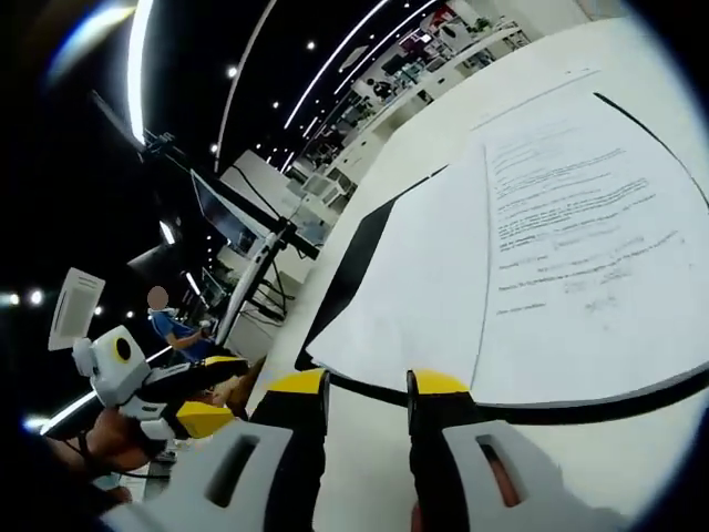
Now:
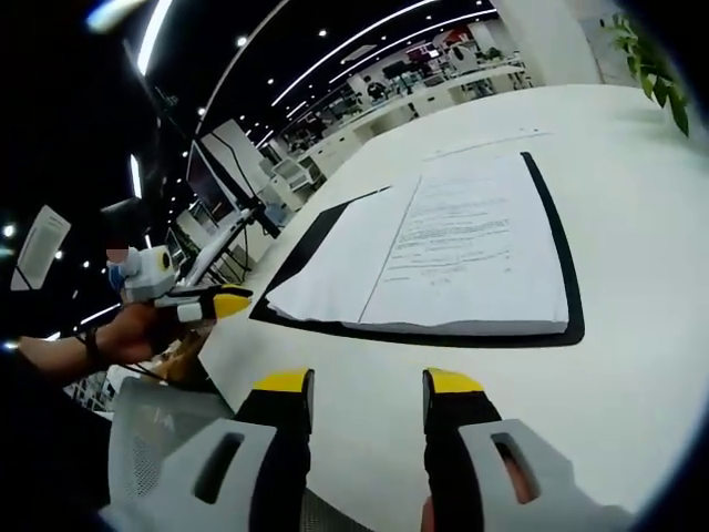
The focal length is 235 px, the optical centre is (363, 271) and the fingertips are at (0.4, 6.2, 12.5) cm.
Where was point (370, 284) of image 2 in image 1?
[476, 319]
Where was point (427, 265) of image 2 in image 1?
[566, 274]
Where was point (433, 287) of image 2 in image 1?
[594, 315]
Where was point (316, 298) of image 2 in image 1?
[383, 348]
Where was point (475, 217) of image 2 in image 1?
[600, 181]
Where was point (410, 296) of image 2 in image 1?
[563, 337]
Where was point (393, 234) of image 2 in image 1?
[484, 228]
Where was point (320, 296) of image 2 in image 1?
[390, 344]
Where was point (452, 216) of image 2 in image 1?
[565, 185]
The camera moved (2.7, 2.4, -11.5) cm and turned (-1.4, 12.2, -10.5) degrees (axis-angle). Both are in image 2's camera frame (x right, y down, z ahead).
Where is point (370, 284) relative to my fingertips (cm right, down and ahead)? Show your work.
In image 1: (476, 319)
Lens distortion: too large to triangulate
Estimated depth: about 26.3 cm
Right of the camera = (x - centre x) * depth / focal length = (370 - 363) * 26.3 / 235 = 0.8 cm
Down from the camera = (y - centre y) * depth / focal length = (284 - 271) * 26.3 / 235 = 1.5 cm
From the fingertips = (right, down, depth) - fingertips = (0.8, 1.5, 26.3) - (0.4, 6.2, 12.5) = (0.4, -4.7, 13.8) cm
Between the fingers? no
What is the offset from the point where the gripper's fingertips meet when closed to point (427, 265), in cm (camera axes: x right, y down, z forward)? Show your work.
In image 1: (566, 274)
Lens distortion: too large to triangulate
Estimated depth: about 23.2 cm
Right of the camera: about 6.5 cm
Down from the camera: about -0.6 cm
From the fingertips = (right, down, depth) - fingertips = (6.5, -0.6, 23.2) - (0.4, 6.2, 12.5) = (6.1, -6.8, 10.7) cm
Between the fingers? no
